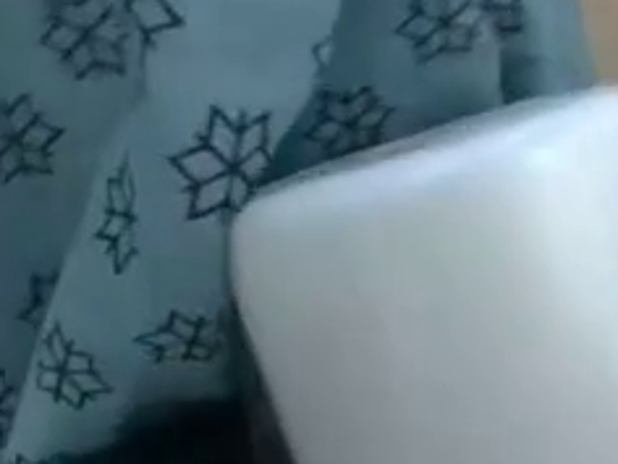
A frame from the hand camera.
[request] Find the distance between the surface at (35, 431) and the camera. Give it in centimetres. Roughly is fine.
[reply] It's about 9cm away.
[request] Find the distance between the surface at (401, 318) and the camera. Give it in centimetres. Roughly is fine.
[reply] It's about 7cm away.
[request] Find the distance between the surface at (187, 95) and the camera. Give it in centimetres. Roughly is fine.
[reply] It's about 8cm away.
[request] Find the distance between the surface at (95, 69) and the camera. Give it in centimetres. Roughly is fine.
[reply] It's about 10cm away.
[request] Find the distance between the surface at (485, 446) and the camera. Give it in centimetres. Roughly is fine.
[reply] It's about 7cm away.
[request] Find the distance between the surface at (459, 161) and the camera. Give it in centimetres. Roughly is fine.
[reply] It's about 7cm away.
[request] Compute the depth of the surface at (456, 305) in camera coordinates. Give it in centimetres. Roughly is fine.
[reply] Around 7cm.
